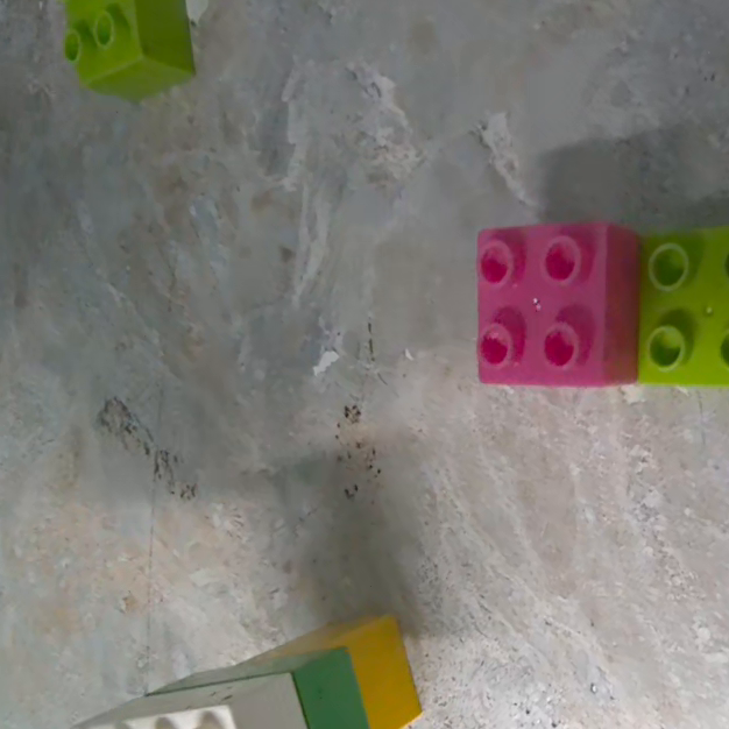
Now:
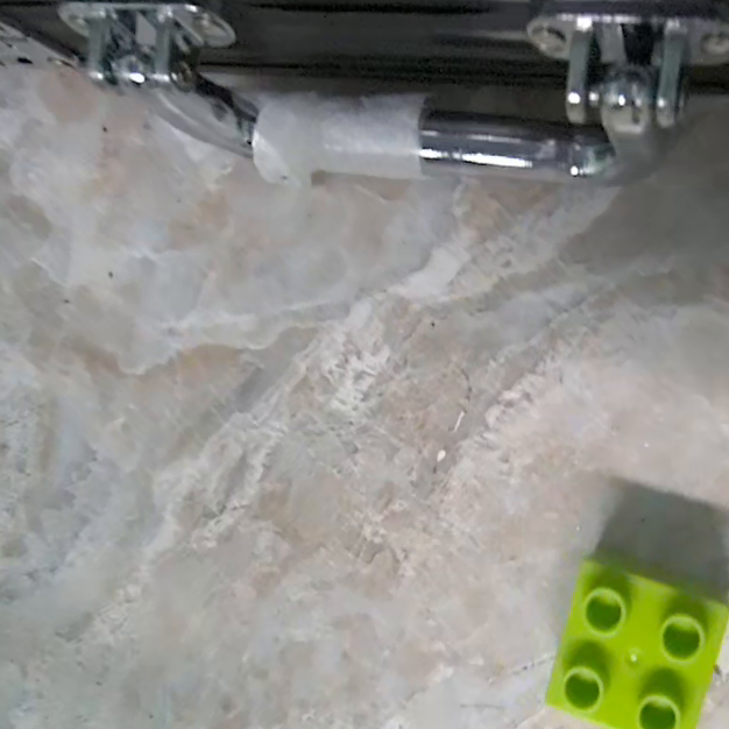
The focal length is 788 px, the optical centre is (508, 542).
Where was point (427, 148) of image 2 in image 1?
out of view
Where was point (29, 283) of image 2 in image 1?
out of view
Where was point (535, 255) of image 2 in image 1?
out of view
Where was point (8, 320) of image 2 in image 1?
out of view
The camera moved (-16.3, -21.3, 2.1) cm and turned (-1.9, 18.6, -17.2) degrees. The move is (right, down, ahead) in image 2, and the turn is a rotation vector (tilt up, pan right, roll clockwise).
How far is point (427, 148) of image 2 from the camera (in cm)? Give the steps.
In image 1: out of view, so can't triangulate
Estimated depth ≈ 16.3 cm
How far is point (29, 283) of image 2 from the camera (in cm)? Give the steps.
In image 1: out of view, so can't triangulate
Estimated depth ≈ 20.9 cm
